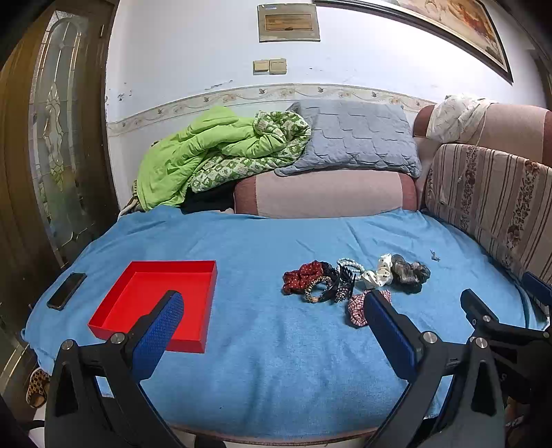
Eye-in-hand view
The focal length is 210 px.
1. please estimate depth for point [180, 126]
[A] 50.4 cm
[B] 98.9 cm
B
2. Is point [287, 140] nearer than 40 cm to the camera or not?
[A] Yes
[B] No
B
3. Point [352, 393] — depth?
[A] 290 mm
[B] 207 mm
B
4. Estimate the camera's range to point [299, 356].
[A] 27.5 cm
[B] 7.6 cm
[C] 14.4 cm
A
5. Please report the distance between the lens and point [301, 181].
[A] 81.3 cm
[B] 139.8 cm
A
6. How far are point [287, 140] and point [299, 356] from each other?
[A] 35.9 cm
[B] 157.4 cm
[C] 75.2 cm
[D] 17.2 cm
C
